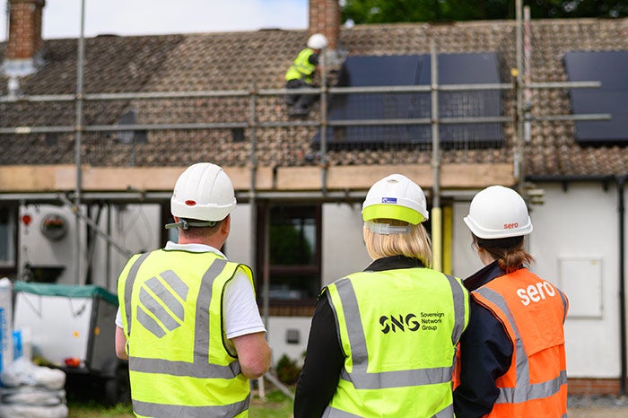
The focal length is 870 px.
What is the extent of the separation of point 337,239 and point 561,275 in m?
3.44

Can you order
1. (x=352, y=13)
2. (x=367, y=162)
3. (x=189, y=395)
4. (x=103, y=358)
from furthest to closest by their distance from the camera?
(x=352, y=13), (x=367, y=162), (x=103, y=358), (x=189, y=395)

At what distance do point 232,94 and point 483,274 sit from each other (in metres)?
7.28

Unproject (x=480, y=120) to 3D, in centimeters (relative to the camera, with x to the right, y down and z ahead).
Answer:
(200, -106, 1042)

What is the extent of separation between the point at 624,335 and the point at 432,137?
4.19 metres

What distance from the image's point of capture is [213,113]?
13.8 metres

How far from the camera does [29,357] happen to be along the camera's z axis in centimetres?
962

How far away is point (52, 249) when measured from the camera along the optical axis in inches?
573

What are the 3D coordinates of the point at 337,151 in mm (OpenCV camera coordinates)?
(340, -828, 12438)

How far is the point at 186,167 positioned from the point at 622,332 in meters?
6.42

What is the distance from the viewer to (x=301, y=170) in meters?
10.6

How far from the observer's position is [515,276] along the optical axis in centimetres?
384

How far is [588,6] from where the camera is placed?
23.2 m

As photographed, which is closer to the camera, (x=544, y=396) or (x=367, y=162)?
(x=544, y=396)

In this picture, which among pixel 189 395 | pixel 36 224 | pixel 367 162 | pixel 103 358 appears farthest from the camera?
pixel 36 224

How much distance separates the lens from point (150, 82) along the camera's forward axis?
15.5 meters

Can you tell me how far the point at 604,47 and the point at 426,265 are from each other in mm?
12526

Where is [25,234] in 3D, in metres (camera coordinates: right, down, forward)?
(-4.88, 0.43, 14.70)

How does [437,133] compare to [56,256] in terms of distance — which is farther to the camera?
[56,256]

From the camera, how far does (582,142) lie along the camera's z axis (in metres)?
12.9

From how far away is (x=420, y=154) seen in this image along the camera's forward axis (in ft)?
37.8

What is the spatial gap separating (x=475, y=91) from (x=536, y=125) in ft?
6.49

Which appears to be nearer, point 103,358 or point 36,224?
point 103,358
